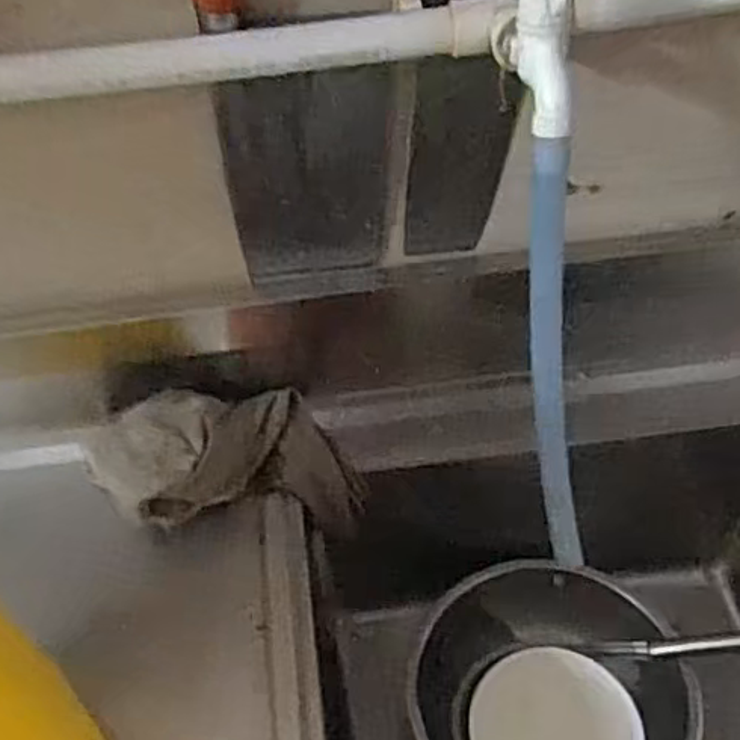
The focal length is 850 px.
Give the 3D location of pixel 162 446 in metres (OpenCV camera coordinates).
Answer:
(-0.168, 0.063, 0.672)

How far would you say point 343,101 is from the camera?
61.0 cm

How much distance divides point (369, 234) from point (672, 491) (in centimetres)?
50.5

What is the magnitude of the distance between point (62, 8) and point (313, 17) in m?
0.159

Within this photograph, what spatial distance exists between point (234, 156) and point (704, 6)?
0.317 meters

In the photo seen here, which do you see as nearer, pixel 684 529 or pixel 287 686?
pixel 287 686

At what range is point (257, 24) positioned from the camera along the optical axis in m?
0.540

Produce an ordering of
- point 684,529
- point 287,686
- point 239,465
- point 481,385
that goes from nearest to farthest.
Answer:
point 287,686
point 239,465
point 481,385
point 684,529

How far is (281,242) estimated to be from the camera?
2.280ft

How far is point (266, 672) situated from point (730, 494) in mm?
571

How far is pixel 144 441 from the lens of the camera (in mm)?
667

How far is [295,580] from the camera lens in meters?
0.671

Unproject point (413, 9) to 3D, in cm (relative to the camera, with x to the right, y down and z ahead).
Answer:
(2.4, -21.6, 55.1)

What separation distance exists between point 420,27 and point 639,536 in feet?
2.184

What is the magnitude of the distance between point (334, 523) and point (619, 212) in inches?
13.67

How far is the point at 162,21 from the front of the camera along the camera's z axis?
0.579 m

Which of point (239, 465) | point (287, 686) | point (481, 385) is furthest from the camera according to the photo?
point (481, 385)

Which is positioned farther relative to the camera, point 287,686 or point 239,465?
point 239,465

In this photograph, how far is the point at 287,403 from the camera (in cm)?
74.1

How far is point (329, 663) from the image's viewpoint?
0.878 metres

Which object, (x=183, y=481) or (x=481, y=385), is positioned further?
(x=481, y=385)

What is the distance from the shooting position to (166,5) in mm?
574

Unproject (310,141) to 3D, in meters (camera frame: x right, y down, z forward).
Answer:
(-0.044, -0.159, 0.630)
